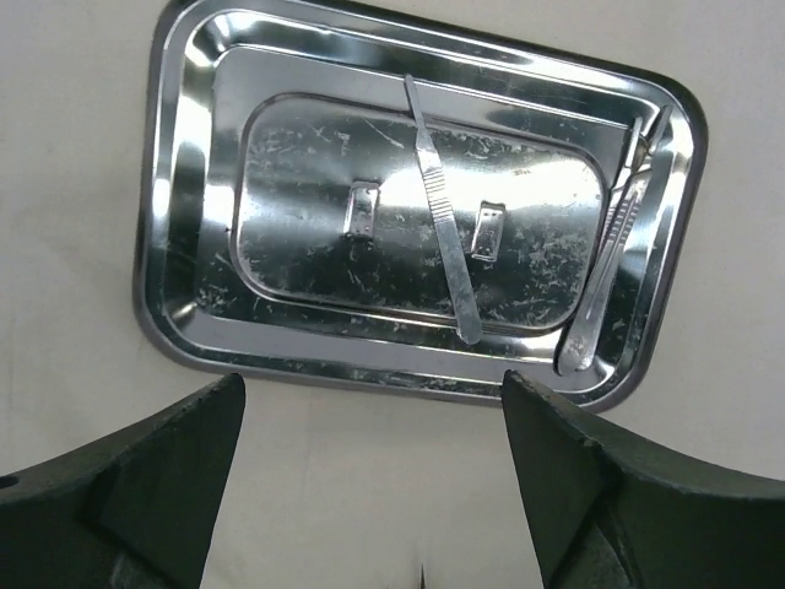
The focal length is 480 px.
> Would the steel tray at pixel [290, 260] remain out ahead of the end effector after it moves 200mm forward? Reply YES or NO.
NO
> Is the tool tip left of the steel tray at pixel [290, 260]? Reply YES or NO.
NO
